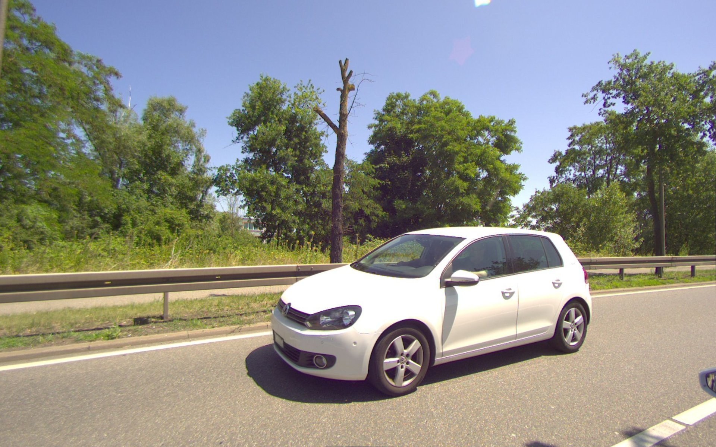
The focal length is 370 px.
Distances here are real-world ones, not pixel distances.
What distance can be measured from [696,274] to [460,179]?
1143 cm

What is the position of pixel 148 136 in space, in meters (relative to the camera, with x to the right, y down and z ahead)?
(-12.43, -5.09, 21.55)

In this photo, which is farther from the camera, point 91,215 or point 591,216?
point 591,216

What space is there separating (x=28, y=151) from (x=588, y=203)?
29504mm

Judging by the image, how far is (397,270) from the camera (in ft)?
14.1

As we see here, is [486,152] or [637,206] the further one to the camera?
[637,206]

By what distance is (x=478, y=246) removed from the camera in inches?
205

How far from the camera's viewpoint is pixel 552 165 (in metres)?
39.1

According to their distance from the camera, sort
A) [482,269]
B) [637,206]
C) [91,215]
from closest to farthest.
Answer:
[482,269], [91,215], [637,206]

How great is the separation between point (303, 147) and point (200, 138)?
35.8 ft

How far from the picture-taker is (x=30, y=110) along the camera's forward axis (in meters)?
15.3

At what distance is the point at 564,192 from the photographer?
95.3ft

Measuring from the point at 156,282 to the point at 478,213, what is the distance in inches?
920

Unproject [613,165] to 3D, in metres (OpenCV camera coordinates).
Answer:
(25.03, -5.77, 36.40)

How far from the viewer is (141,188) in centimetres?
2076

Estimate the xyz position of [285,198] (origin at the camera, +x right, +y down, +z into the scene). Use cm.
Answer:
(-396, -140, 1934)

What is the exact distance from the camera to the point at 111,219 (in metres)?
18.7

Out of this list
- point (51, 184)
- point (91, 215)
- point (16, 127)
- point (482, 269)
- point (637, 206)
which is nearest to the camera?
point (482, 269)

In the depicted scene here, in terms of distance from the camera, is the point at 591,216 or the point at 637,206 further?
the point at 637,206

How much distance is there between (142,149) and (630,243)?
2774 centimetres

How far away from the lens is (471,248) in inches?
207

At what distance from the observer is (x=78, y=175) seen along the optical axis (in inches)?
674

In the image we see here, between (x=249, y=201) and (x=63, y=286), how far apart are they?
44.3 feet
